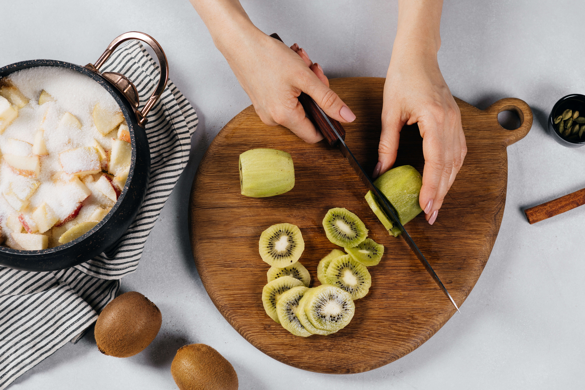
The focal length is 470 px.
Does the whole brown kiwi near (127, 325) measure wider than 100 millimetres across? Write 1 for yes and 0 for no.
0
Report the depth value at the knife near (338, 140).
442 millimetres.
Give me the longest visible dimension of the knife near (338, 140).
Probably 310 millimetres.
